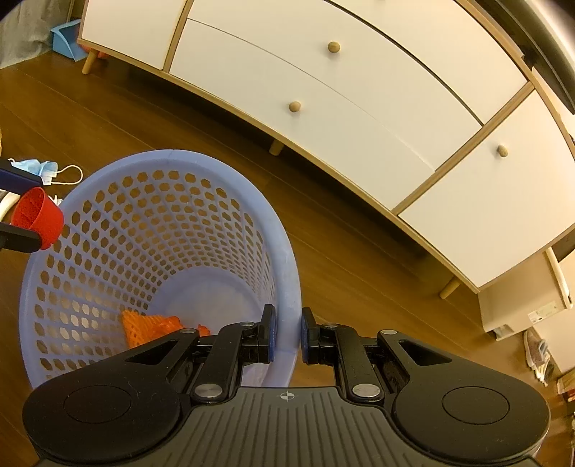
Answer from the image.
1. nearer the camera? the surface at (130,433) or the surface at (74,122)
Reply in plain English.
the surface at (130,433)
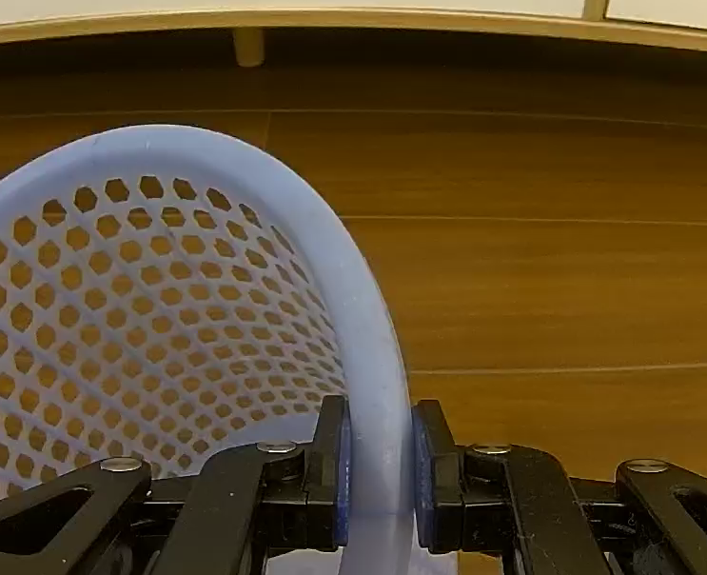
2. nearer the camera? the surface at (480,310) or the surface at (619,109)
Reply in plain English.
the surface at (480,310)
